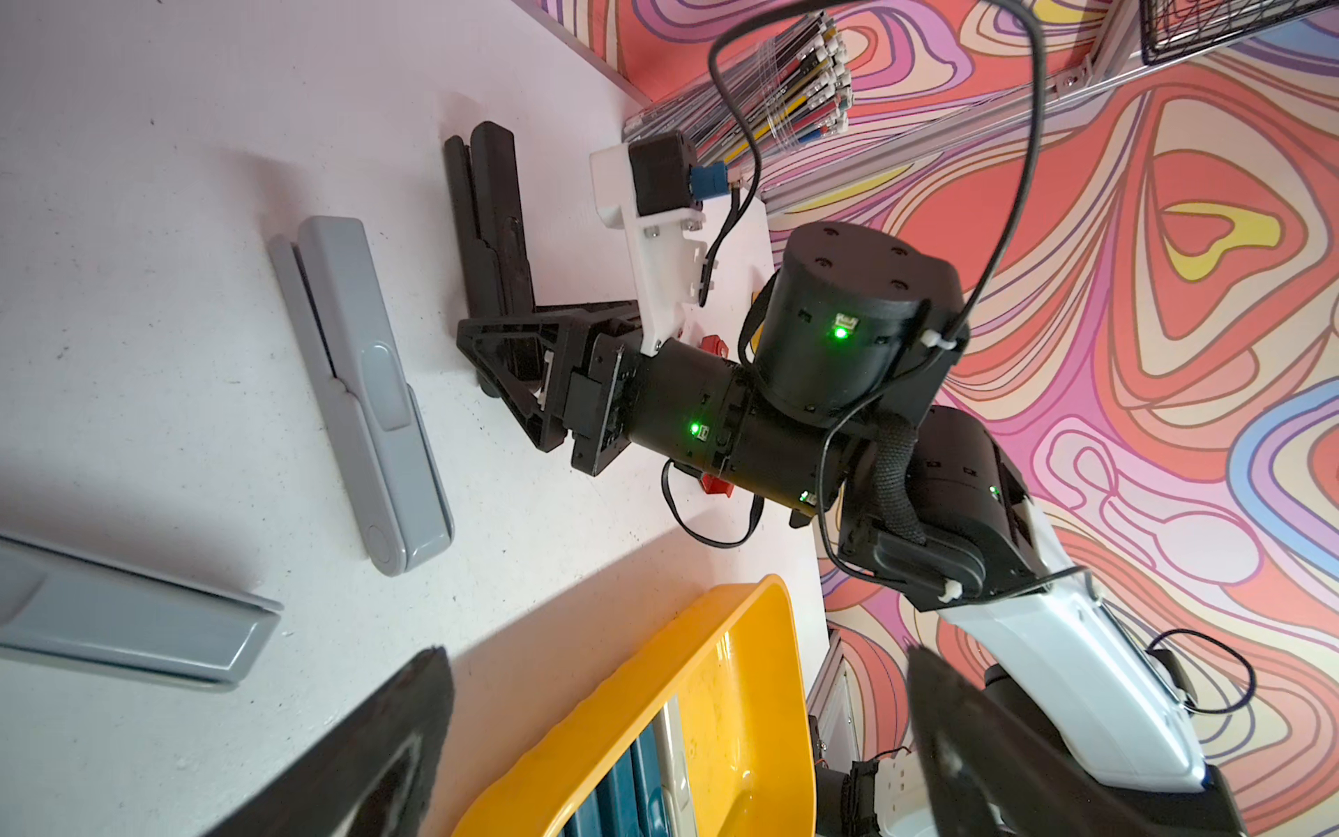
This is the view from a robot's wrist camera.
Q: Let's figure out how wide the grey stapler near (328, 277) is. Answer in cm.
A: I'd put it at 3.6 cm.
